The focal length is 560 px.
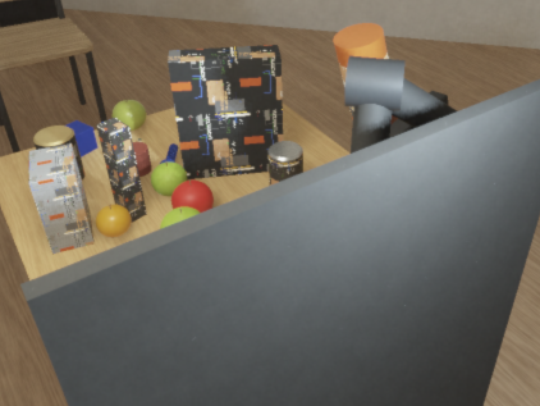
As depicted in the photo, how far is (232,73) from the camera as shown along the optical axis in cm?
107.0

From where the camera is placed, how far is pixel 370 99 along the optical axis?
2.350 feet

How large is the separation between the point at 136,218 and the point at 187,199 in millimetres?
119

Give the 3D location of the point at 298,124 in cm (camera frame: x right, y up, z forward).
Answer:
(7.1, 19.2, 137.2)

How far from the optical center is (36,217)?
3.731 feet

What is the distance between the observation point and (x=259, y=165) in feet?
3.96

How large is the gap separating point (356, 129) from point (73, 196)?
51.4 cm

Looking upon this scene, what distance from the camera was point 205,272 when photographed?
524 mm

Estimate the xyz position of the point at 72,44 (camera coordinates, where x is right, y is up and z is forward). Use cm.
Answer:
(-84.1, 68.7, 249.5)

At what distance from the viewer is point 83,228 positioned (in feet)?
3.42

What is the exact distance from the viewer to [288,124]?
4.505 ft

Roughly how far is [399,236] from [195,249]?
27.5cm

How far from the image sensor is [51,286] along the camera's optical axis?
45.2cm

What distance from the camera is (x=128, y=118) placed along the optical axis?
4.356ft

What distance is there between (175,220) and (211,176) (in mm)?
234

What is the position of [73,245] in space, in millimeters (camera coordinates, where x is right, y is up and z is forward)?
(-342, -70, 1056)

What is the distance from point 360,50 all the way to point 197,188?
0.39 metres
